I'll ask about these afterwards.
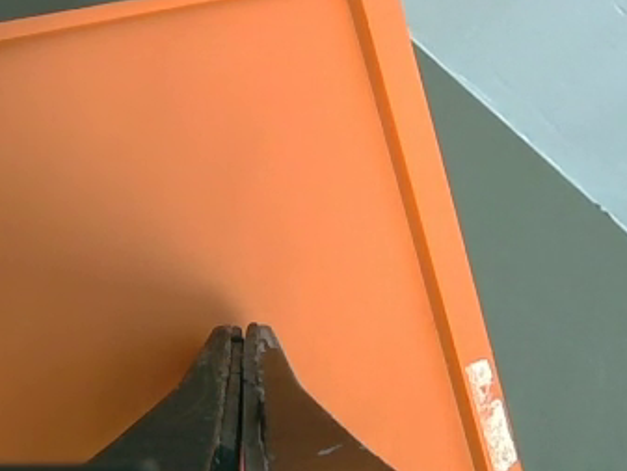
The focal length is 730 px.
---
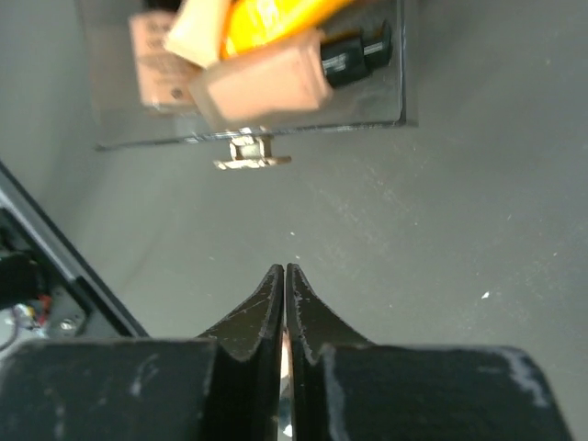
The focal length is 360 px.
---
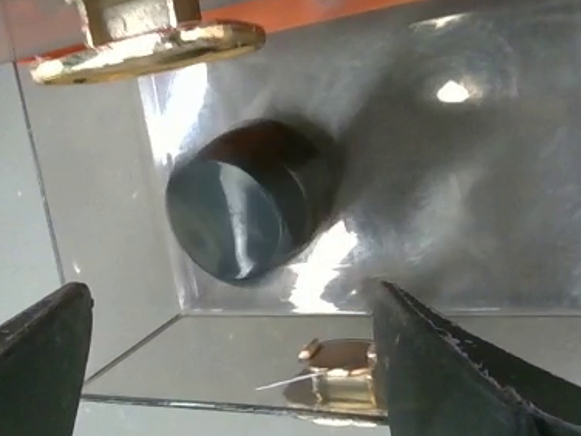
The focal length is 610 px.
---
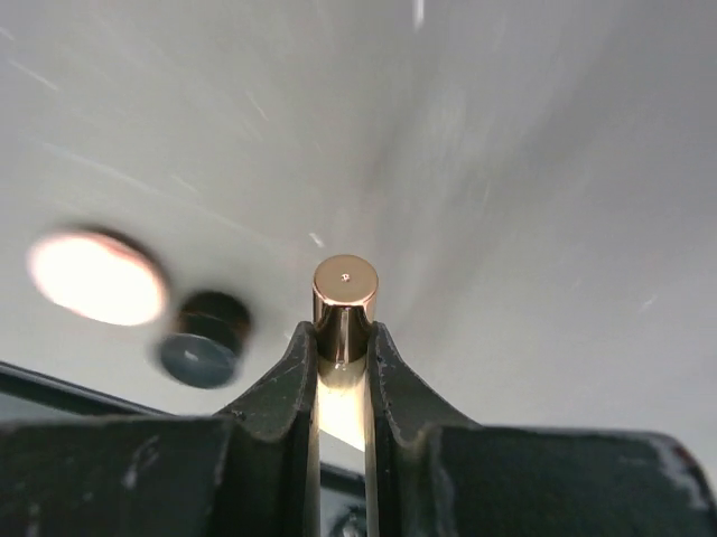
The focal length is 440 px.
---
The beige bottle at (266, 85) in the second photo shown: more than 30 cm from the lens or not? No
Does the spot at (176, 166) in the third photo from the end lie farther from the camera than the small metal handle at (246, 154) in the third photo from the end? Yes
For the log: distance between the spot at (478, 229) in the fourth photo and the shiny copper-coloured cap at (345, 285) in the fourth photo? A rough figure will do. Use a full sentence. The direct distance between the spot at (478, 229) in the fourth photo and the shiny copper-coloured cap at (345, 285) in the fourth photo works out to 11 cm.
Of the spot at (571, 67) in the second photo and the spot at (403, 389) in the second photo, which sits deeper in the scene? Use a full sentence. Seen from the camera, of the spot at (571, 67) in the second photo and the spot at (403, 389) in the second photo the further one is the spot at (571, 67) in the second photo.
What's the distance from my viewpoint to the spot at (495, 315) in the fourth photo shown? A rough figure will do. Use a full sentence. The range from the camera to the spot at (495, 315) in the fourth photo shown is 23 cm.
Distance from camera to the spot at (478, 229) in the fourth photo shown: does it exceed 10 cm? Yes
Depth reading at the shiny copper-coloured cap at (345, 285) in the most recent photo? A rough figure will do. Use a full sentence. The shiny copper-coloured cap at (345, 285) in the most recent photo has a depth from the camera of 11 cm.
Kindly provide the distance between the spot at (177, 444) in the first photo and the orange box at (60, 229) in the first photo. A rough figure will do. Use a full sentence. The segment joining the spot at (177, 444) in the first photo and the orange box at (60, 229) in the first photo has a length of 6 cm.
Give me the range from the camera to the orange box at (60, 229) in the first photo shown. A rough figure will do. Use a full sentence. In camera coordinates, the orange box at (60, 229) in the first photo shown has a depth of 13 cm.
